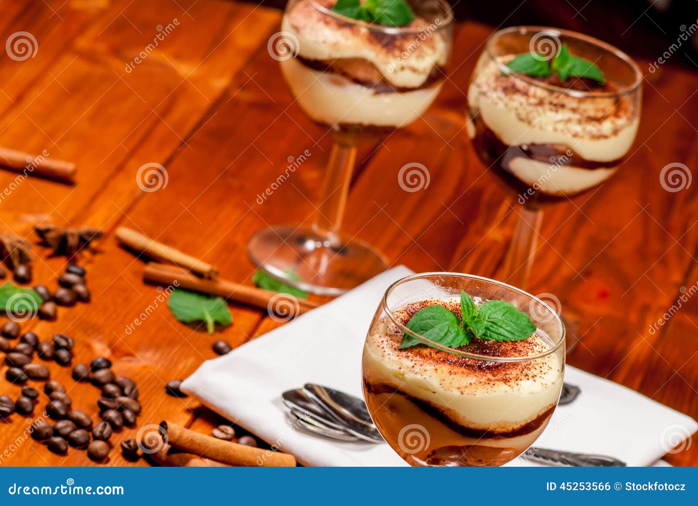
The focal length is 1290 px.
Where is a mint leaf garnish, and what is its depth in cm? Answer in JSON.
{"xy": [199, 309], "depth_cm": 57.0}
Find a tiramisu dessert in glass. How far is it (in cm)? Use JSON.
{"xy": [551, 120], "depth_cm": 57.0}
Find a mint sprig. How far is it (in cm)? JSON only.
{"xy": [467, 325], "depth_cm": 45.6}
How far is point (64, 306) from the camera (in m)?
0.556
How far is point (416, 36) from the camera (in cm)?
58.8
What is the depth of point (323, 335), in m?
0.553
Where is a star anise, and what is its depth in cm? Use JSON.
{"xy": [67, 238], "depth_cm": 58.2}
